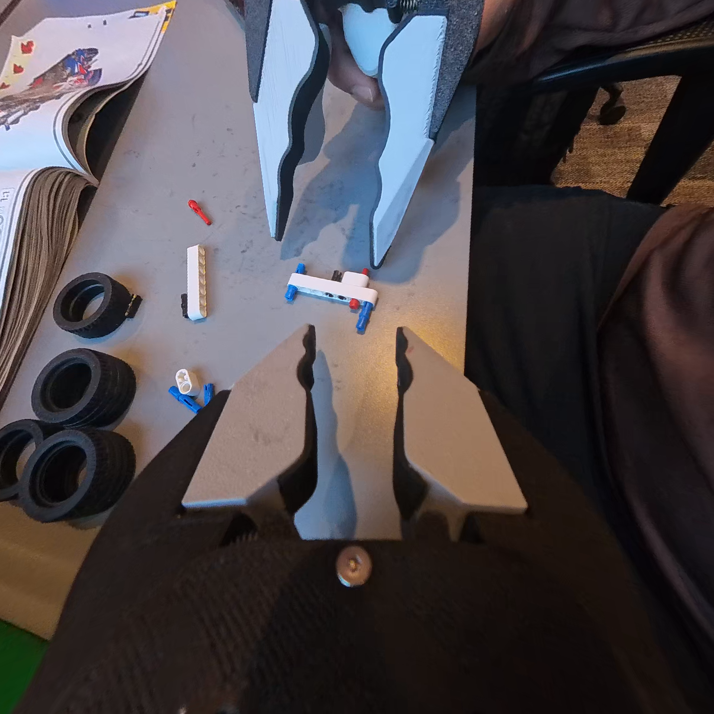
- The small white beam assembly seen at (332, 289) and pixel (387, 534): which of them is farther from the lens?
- That's the small white beam assembly seen at (332, 289).
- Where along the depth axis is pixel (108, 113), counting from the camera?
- It's 0.279 metres away.
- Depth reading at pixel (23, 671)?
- Its depth is about 0.122 metres.
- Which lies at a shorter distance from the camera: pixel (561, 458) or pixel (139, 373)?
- Pixel (139, 373) is nearer the lens.
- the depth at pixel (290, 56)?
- 0.139 metres, roughly.
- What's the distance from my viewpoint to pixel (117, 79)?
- 0.286 metres, roughly.
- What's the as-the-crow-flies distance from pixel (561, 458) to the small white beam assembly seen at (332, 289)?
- My estimate is 0.199 metres.
